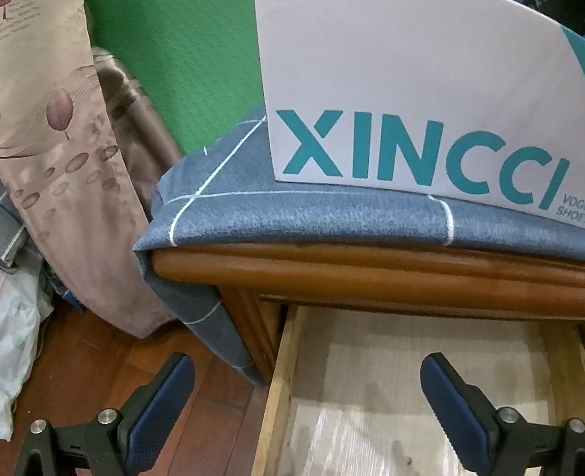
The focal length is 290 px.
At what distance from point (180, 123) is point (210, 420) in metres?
0.635

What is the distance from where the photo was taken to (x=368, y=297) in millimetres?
131

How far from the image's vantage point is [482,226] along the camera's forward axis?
4.17 inches

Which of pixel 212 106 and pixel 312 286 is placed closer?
pixel 312 286

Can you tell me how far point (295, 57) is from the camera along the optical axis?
0.370 ft

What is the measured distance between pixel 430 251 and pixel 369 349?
0.230 metres

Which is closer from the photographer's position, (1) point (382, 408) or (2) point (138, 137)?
(1) point (382, 408)

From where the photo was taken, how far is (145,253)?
0.493 ft

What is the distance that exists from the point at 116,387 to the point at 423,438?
2.262 ft

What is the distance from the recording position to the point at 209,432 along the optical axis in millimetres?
468

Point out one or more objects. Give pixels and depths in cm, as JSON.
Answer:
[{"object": "bare drawer", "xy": [401, 423], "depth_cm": 24.0}]

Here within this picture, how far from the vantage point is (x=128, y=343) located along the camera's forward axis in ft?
2.101

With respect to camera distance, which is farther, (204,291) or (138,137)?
(138,137)

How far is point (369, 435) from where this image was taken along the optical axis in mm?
237

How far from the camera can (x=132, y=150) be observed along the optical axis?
0.575 meters

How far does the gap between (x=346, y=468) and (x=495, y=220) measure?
26.5 centimetres

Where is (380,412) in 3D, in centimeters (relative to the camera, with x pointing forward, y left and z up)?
(25.4, -9.3, -18.5)

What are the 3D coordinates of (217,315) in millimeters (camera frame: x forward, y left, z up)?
(232, 65, -65)
